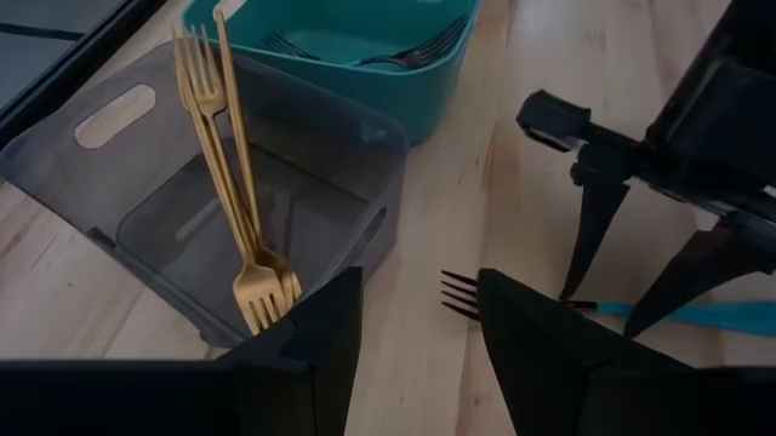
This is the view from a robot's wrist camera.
Q: What planar nudge makes the fingers point straight at the grey tray located at (144, 158)?
A: left by 183 millimeters, up by 4 millimeters
Q: How far does the hand have to reach forward to get level with the grey tray located at (144, 158)?
A: ~174 millimeters
